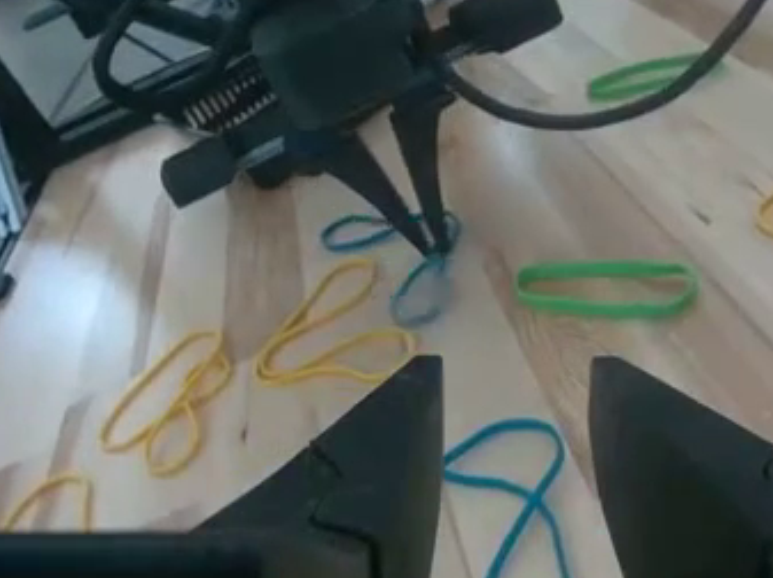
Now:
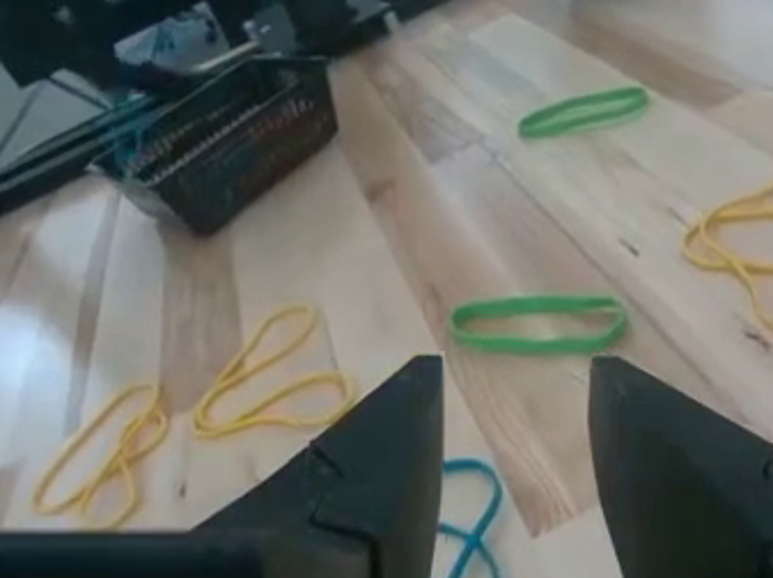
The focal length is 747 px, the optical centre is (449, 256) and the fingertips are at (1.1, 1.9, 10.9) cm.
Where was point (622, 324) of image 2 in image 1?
[692, 292]
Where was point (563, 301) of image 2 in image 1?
[630, 267]
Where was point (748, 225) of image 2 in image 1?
out of view
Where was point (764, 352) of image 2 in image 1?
out of view
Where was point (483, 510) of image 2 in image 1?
[545, 469]
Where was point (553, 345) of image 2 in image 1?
[621, 309]
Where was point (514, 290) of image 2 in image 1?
[581, 253]
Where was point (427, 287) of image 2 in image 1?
[491, 249]
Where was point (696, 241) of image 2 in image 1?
[772, 212]
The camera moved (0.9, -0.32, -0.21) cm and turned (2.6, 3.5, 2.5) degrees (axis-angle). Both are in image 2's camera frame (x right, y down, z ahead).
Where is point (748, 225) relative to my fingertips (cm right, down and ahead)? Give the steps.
In image 1: out of view, so can't triangulate
Depth by eye: about 31.1 cm
Right of the camera = (x - centre x) * depth / focal length = (748 - 449) * 31.1 / 747 = 12.4 cm
Down from the camera = (y - centre y) * depth / focal length = (225 - 256) * 31.1 / 747 = -1.3 cm
From the fingertips = (right, down, depth) - fingertips = (12.4, -1.3, 31.1) - (1.1, 1.9, 10.9) = (11.3, -3.2, 20.2) cm
Between the fingers? no
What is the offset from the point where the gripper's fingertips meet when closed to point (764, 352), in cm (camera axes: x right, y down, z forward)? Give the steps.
In image 1: out of view, so can't triangulate
Depth by eye: about 25.7 cm
Right of the camera = (x - centre x) * depth / focal length = (764 - 449) * 25.7 / 747 = 10.8 cm
Down from the camera = (y - centre y) * depth / focal length = (352 - 256) * 25.7 / 747 = 3.3 cm
From the fingertips = (right, down, depth) - fingertips = (10.8, 3.3, 25.7) - (1.1, 1.9, 10.9) = (9.7, 1.4, 14.8) cm
Between the fingers? no
